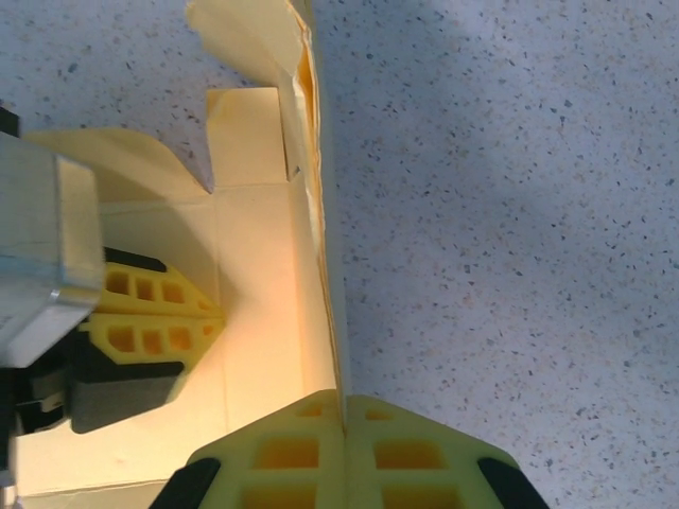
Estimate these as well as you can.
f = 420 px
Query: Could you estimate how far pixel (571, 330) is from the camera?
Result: 22.0 centimetres or so.
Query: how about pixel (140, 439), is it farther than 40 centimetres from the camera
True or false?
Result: false
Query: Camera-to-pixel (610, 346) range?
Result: I'd estimate 22.2 centimetres.
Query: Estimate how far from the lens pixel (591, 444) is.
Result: Estimated at 22.0 centimetres.
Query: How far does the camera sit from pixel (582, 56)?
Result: Depth: 22.4 centimetres.
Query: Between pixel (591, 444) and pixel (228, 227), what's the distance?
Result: Roughly 22.2 centimetres.
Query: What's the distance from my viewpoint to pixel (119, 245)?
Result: Approximately 19.9 centimetres.
